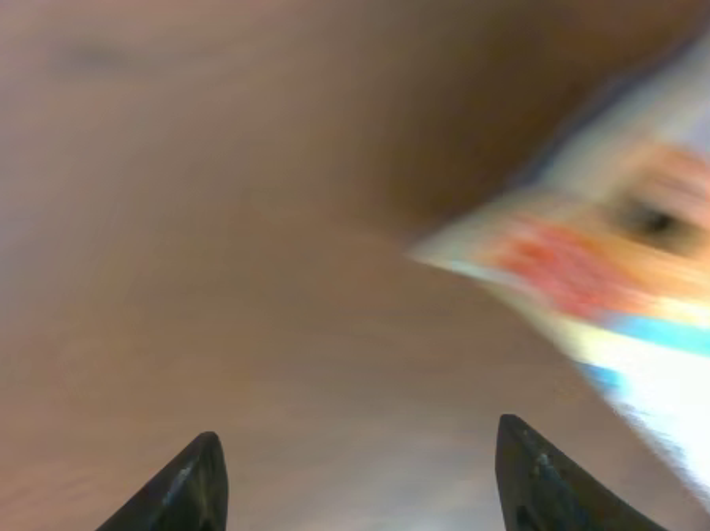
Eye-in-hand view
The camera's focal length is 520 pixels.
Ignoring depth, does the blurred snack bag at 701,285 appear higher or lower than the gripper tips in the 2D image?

Higher.

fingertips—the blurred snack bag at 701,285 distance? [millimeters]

Approximately 138 mm.

